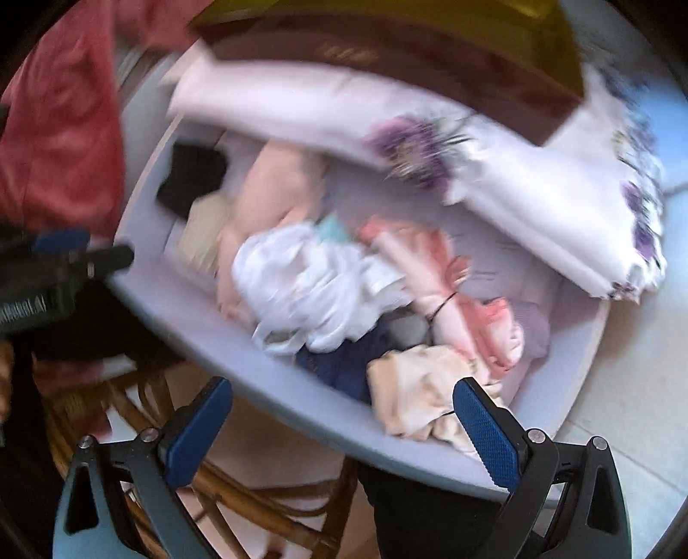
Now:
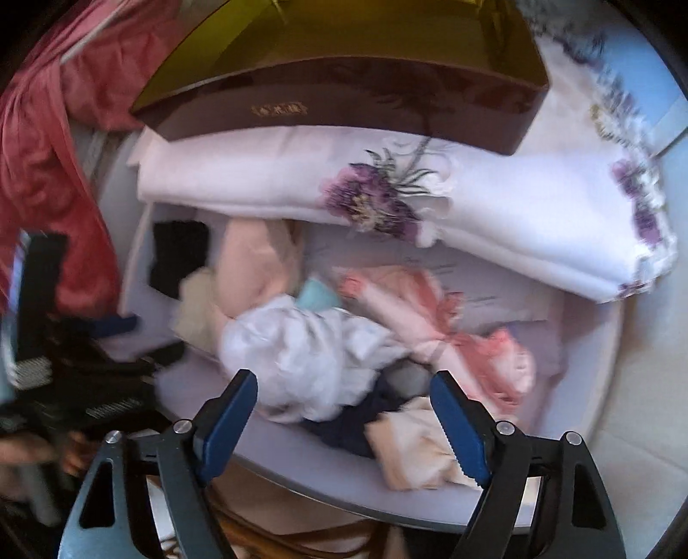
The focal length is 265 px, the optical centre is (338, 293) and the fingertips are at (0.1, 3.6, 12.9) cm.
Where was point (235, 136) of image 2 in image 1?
[293, 68]
